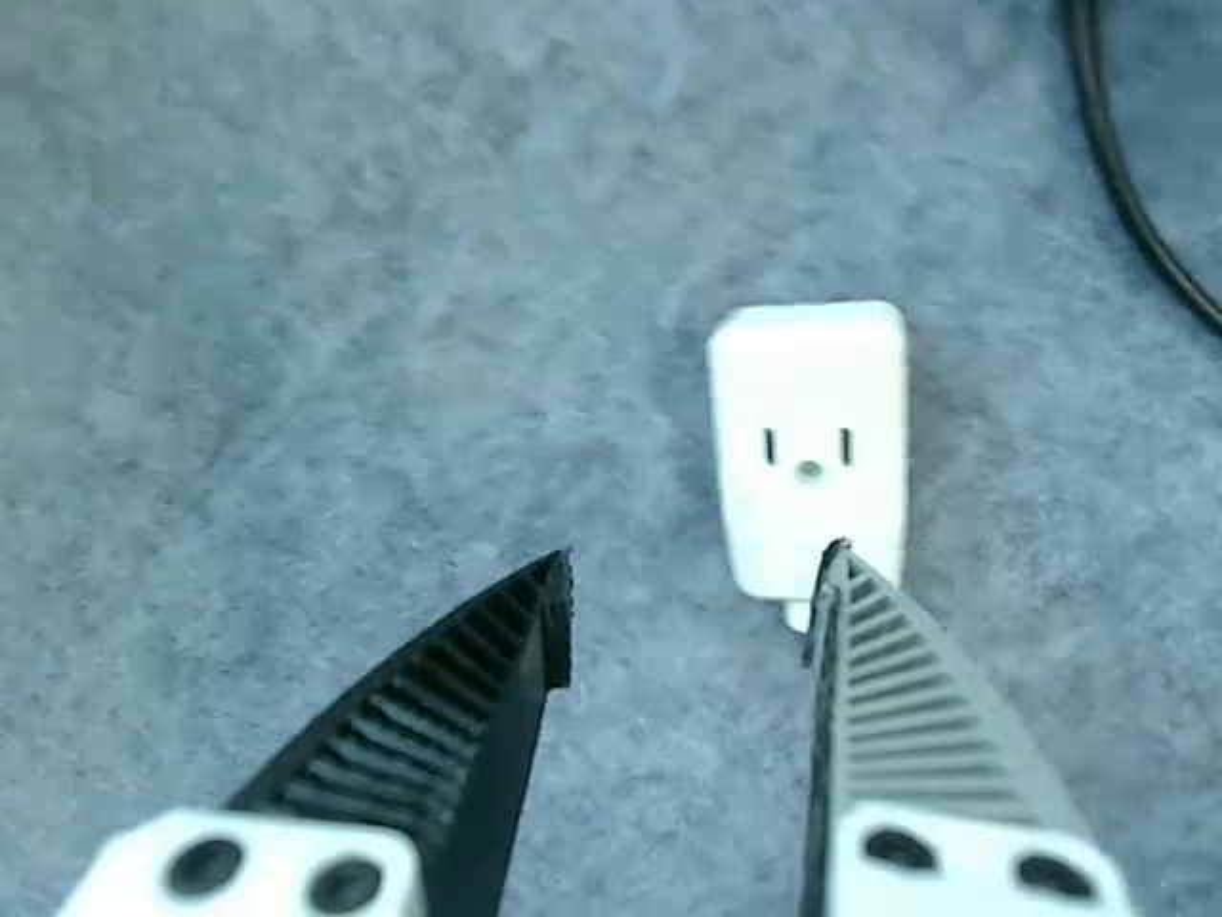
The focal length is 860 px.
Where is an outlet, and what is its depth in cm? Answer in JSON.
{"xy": [808, 381], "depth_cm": 13.7}
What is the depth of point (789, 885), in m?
0.188
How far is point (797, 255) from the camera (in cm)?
14.9
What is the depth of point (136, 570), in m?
0.220
